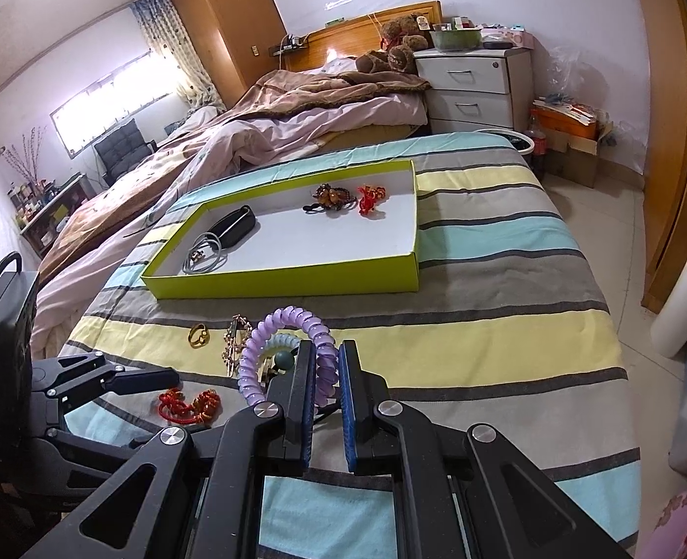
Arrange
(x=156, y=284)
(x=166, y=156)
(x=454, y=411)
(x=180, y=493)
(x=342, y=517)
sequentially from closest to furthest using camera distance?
(x=180, y=493) → (x=342, y=517) → (x=454, y=411) → (x=156, y=284) → (x=166, y=156)

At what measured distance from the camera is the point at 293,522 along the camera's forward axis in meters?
0.116

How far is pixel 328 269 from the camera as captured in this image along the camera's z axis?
205 millimetres

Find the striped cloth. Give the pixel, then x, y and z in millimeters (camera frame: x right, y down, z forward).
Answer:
(498, 288), at (105, 7, 187)

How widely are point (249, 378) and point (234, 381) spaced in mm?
73

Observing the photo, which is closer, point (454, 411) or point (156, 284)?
point (454, 411)

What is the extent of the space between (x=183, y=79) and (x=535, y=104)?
283.1cm

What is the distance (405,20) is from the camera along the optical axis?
1035mm

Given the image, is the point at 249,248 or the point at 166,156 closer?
the point at 249,248

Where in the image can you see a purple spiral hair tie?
(276, 338)

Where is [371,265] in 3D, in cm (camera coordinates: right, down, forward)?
(1.8, -0.9, 19.5)

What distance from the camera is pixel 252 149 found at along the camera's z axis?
0.830 metres

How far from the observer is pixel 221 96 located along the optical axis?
2.308 metres

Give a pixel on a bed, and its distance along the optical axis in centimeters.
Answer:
[276, 111], 93.4 centimeters

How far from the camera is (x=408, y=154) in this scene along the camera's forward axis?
0.371 m

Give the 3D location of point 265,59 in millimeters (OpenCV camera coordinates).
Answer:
(-604, -1778, 1914)

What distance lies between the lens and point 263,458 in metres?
0.062

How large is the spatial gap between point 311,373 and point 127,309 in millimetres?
318

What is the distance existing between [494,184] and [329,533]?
0.317 meters

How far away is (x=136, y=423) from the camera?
0.180 m

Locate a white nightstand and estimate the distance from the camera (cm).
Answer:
[474,87], 89.3 cm
